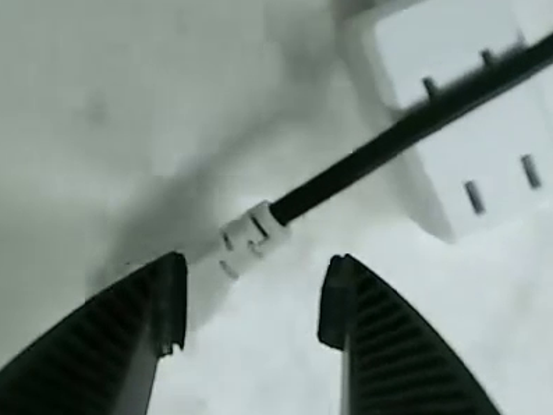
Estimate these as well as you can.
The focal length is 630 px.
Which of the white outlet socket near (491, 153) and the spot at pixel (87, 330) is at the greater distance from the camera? the white outlet socket near (491, 153)
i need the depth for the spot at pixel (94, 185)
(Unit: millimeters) 144 millimeters
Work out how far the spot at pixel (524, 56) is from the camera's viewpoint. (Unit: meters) 0.130 meters
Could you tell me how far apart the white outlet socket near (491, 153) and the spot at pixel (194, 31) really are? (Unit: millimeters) 68 millimeters
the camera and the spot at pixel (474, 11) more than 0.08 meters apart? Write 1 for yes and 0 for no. 1
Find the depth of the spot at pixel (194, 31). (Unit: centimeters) 13.8 centimeters
